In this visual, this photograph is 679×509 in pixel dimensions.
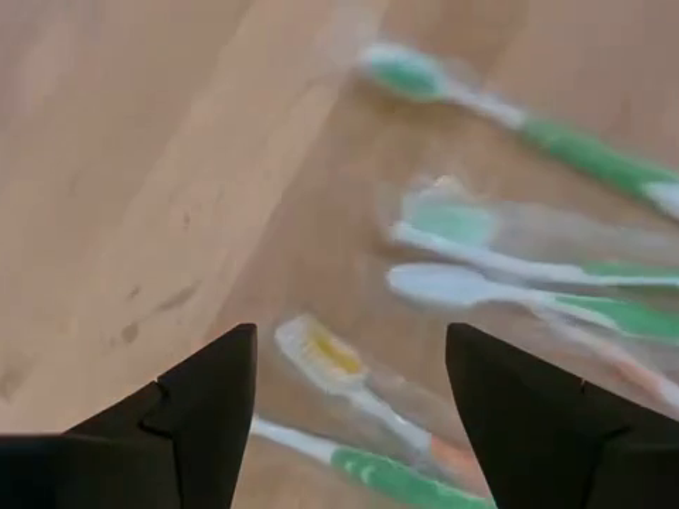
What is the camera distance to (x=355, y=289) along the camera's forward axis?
0.542 feet

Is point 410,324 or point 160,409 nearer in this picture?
point 160,409

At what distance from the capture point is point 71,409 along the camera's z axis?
14.8 cm

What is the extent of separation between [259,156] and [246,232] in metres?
0.03

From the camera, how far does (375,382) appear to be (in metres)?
0.16

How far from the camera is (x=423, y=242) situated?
0.17m

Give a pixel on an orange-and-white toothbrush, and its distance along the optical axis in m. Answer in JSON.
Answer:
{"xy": [338, 359], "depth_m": 0.162}

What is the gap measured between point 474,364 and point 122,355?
0.12 m

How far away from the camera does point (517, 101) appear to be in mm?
182

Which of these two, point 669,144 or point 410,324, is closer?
point 410,324

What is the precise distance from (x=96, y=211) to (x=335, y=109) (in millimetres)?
95

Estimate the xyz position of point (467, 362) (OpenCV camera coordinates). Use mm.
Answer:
(26, 22, 95)

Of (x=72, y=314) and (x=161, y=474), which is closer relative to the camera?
(x=161, y=474)

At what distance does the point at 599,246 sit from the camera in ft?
0.58

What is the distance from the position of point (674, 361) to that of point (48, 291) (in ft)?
0.74

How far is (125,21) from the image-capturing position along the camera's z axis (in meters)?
0.17

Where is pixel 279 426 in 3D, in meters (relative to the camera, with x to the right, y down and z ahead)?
(-0.021, 0.059, 0.154)

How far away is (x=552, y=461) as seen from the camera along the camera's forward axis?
2.73 inches
